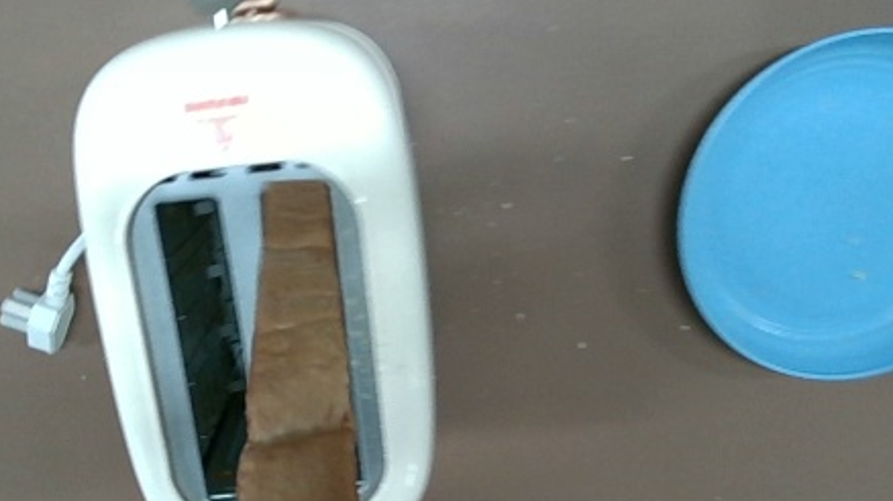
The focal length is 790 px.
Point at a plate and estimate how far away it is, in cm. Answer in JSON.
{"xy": [838, 214], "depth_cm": 44.8}
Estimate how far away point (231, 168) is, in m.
0.290
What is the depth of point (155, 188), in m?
0.291
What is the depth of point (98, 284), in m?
0.299
